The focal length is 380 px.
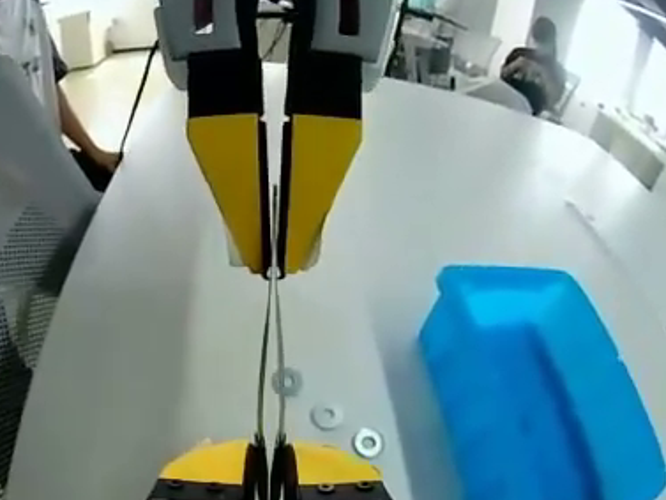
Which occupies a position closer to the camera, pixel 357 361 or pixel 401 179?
pixel 357 361

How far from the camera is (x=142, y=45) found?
11.341ft

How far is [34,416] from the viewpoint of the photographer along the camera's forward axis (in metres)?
0.130

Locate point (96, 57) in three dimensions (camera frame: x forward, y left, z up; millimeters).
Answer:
(3011, 2404, 2135)

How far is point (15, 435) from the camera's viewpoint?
141 mm

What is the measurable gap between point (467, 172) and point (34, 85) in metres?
0.799

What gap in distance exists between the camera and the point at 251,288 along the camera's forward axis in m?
0.233

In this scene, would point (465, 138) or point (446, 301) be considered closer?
point (446, 301)

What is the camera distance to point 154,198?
0.940 ft

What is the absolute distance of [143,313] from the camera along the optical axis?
199mm

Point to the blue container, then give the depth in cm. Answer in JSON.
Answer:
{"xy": [536, 407], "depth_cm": 20.1}

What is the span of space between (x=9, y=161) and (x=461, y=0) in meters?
4.076

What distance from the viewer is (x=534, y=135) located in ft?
2.335

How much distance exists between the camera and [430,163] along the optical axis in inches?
17.22

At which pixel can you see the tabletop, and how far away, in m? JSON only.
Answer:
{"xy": [412, 196], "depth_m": 0.365}

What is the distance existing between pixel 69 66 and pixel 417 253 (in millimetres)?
4202

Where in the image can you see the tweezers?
(274, 347)

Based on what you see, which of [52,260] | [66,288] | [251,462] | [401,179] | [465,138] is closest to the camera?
[251,462]

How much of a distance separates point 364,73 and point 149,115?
0.419 m

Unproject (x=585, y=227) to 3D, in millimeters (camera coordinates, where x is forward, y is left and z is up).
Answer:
(424, -346, 37)
